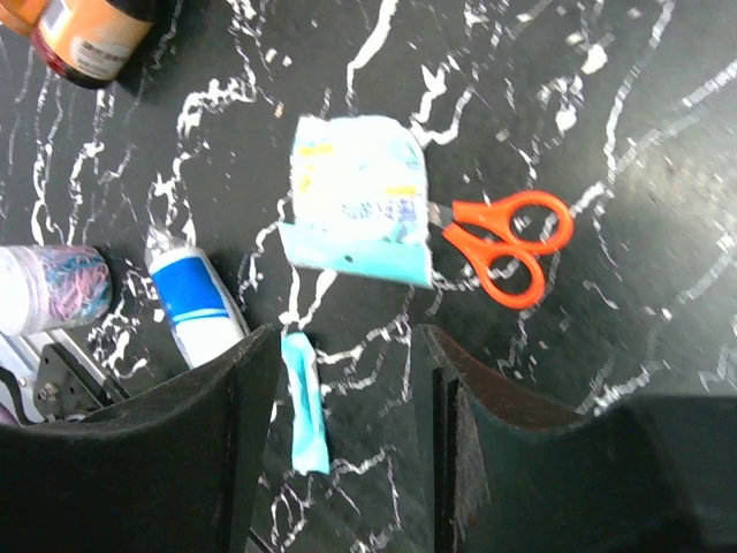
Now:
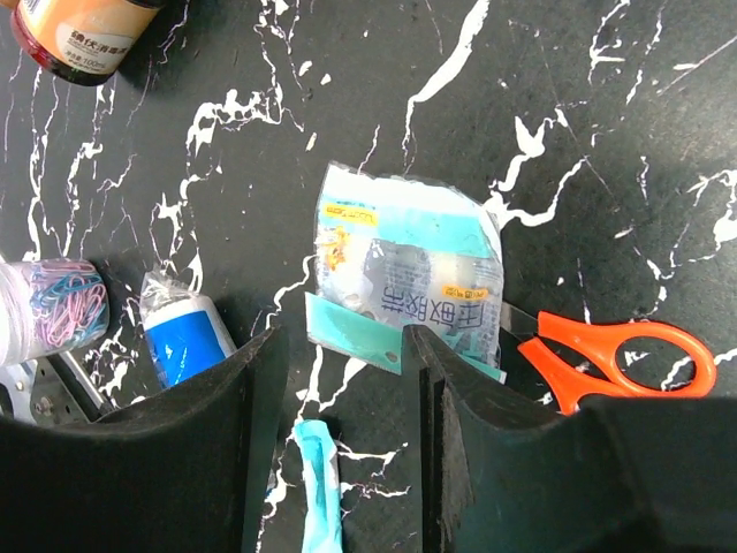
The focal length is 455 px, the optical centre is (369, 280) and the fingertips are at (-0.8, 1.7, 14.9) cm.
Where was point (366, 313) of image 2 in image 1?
[331, 228]
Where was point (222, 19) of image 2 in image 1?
[203, 26]
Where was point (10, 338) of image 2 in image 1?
[29, 305]
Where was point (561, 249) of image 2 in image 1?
[463, 155]
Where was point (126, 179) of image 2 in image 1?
[125, 168]
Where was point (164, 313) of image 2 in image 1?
[167, 257]
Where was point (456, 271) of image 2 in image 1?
[393, 176]
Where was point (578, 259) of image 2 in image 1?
[476, 160]
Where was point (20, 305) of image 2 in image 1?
[36, 276]
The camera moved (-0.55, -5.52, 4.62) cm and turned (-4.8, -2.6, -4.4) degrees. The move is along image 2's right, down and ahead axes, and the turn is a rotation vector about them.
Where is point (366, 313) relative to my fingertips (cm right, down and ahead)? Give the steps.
In image 1: (331, 228)
Lens distortion: small
Without the rotation = (331, 228) rotated by (4.8, 2.6, 4.4) degrees = (357, 187)
Shift in y = 187 - 313 = -126 px
Pixels from centre = 187 - 280 = -93 px
Depth = (focal length × move down - pixels from centre × move ahead) / shift = (455 × (-5.52) - (-93) × 4.62) / (-126) = (-2511.6 - (-429.66)) / (-126) = -2081.94 / (-126) = 16.5 cm
Right of the camera = (x - centre x) × depth / focal length = (366 - 369) × 16.5 / 455 = -0.1 cm
Down from the camera = (y - centre y) × depth / focal length = (313 - 280) × 16.5 / 455 = 1.2 cm
Offset = (right, down, depth) - fingertips = (-0.1, 1.2, 16.5) - (-0.8, 1.7, 14.9) = (0.7, -0.5, 1.6) cm
Between the fingers? maybe
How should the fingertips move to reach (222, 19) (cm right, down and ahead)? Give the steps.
In image 1: (203, 26)
Lens distortion: small
Without the rotation = (203, 26) rotated by (4.8, 2.6, 4.4) degrees = (240, -34)
Shift in y = -34 - 19 = -53 px
Pixels from centre = -34 - 280 = -314 px
Depth = (focal length × move down - pixels from centre × move ahead) / shift = (455 × (-5.52) - (-314) × 4.62) / (-53) = (-2511.6 - (-1450.68)) / (-53) = -1060.92 / (-53) = 20.0 cm
Right of the camera ≈ -6.5 cm
Down from the camera ≈ -11.7 cm
Offset = (right, down, depth) - fingertips = (-6.5, -11.7, 20.0) - (-0.8, 1.7, 14.9) = (-5.7, -13.4, 5.1) cm
Between the fingers? no
